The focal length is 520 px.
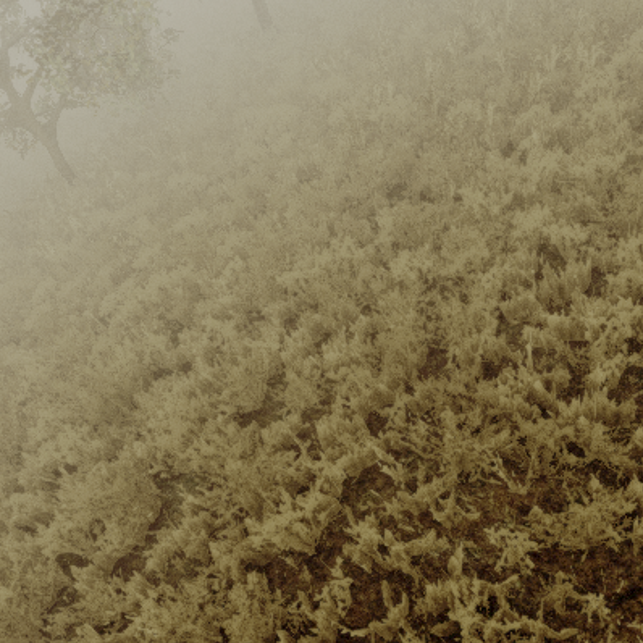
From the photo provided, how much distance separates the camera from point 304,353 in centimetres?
580

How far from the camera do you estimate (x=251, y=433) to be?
5280 mm

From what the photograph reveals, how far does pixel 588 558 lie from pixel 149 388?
4.85m

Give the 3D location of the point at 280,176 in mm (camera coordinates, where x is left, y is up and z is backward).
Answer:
(673, 2438, -8921)

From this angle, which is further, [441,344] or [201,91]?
[201,91]

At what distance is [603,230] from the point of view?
5.27m

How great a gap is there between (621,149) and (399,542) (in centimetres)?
537

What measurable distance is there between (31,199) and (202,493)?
1035cm

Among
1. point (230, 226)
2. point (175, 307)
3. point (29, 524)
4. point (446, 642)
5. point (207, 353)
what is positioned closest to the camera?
point (446, 642)

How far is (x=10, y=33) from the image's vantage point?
1225cm

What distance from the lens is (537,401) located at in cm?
432

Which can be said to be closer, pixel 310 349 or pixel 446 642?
pixel 446 642

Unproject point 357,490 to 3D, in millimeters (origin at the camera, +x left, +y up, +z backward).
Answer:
(-327, -1481, -4458)

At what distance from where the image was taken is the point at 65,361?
715 centimetres

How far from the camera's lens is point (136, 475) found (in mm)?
5306

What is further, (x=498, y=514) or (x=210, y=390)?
(x=210, y=390)

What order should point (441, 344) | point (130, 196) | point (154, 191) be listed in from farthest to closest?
1. point (130, 196)
2. point (154, 191)
3. point (441, 344)

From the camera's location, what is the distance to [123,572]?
15.9 ft

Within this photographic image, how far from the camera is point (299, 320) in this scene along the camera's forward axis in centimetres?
633

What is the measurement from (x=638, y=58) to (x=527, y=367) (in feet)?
16.8

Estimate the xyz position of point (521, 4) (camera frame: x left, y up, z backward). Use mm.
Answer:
(-4087, 6446, -10497)

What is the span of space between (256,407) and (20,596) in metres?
2.62

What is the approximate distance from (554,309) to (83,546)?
5129 millimetres
